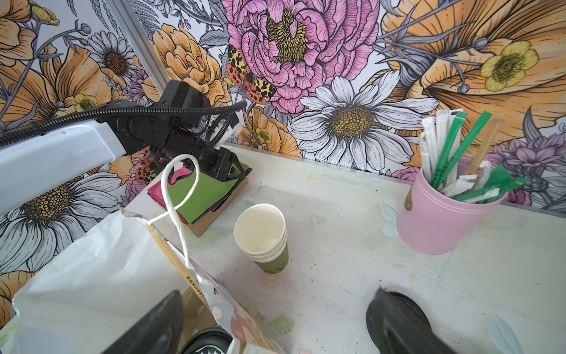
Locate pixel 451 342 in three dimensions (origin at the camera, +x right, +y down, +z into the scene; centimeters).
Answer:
(27.3, 22.6, 30.9)

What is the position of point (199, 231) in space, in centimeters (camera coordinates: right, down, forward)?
(-20.0, 10.6, 50.5)

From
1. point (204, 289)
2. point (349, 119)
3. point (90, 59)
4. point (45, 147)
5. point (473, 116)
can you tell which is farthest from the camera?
point (90, 59)

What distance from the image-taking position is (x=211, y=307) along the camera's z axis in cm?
15.2

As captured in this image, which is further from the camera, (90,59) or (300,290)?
(90,59)

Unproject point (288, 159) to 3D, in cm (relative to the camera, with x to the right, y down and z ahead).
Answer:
(3.6, -8.1, 63.3)

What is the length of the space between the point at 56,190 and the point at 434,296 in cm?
90.9

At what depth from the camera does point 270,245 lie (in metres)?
0.323

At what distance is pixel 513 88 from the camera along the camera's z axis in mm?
317

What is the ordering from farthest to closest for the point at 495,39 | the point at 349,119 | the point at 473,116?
1. the point at 349,119
2. the point at 473,116
3. the point at 495,39

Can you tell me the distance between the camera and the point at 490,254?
0.371m

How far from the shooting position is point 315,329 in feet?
1.152

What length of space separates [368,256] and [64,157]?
51.3 centimetres

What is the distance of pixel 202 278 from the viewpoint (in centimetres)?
16.9

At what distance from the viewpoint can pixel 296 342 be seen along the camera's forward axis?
344 millimetres

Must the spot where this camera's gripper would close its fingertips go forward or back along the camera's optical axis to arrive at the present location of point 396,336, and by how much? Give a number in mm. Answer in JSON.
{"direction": "back", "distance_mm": 20}

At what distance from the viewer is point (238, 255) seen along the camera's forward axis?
18.19 inches

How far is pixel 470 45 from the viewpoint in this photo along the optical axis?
0.308 meters

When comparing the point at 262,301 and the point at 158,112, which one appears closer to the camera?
the point at 158,112

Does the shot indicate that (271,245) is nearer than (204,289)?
No

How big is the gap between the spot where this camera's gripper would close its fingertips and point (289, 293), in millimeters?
335

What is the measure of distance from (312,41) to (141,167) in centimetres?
67.2

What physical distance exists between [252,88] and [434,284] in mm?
589

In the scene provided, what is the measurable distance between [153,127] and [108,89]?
43.6cm

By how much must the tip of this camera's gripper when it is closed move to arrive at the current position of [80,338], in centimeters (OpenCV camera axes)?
(-21.4, 10.3, 12.0)

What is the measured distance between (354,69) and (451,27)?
149 millimetres

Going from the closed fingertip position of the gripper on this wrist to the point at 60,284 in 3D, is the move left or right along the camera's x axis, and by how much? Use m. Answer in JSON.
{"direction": "left", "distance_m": 0.235}
